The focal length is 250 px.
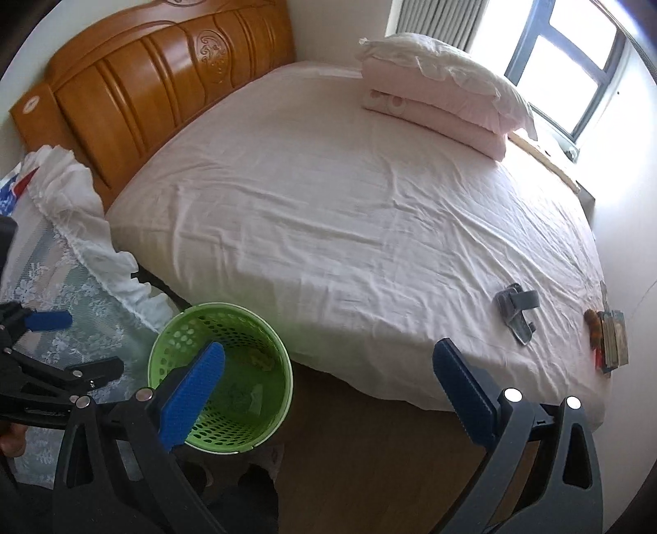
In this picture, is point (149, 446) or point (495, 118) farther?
point (495, 118)

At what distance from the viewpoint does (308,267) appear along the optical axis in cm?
50.1

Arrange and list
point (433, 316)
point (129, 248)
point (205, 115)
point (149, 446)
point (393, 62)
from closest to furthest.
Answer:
point (149, 446) → point (433, 316) → point (129, 248) → point (393, 62) → point (205, 115)

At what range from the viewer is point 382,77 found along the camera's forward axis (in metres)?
0.708

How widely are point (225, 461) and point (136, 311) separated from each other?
708 mm

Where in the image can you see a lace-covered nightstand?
[61,287]

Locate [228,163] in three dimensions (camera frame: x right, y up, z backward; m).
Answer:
(-0.284, 0.306, -0.635)

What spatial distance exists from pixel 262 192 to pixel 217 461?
928mm

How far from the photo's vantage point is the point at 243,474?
646 millimetres

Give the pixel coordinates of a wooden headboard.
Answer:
(143, 82)

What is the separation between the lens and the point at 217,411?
51.2 cm

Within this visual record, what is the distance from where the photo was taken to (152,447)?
0.142ft

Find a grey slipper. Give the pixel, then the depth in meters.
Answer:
(518, 308), 0.468 meters

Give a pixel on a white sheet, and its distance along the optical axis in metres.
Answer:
(349,214), 0.584 metres

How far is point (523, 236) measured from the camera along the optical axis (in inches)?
25.11

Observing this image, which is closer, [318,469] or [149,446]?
[149,446]

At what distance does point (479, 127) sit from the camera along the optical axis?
748mm

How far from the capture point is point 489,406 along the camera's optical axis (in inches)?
2.50

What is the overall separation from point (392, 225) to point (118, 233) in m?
0.730

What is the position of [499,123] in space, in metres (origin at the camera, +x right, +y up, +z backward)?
(0.657, 0.568, -0.683)

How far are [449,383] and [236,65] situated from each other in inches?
50.14
